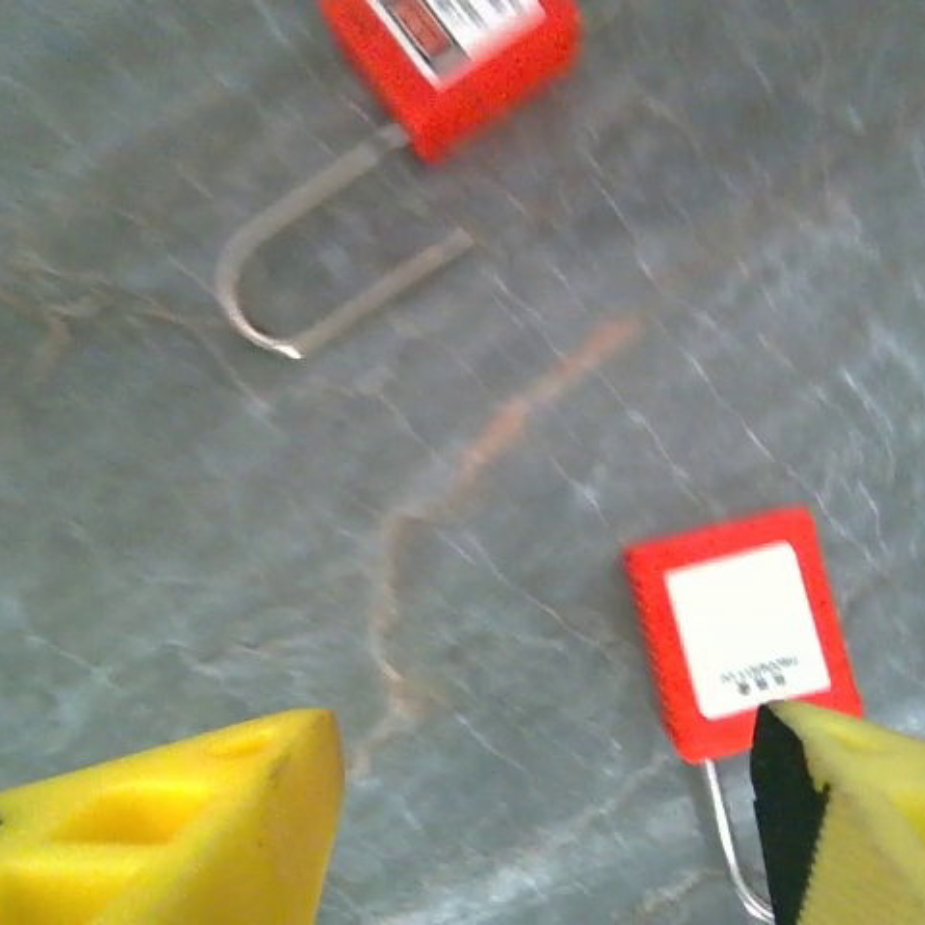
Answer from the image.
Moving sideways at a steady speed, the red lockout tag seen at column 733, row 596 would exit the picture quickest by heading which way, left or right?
Right

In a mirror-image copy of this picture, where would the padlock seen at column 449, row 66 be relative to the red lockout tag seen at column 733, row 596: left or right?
Right

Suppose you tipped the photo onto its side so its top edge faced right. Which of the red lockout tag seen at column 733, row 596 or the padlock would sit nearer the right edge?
The padlock

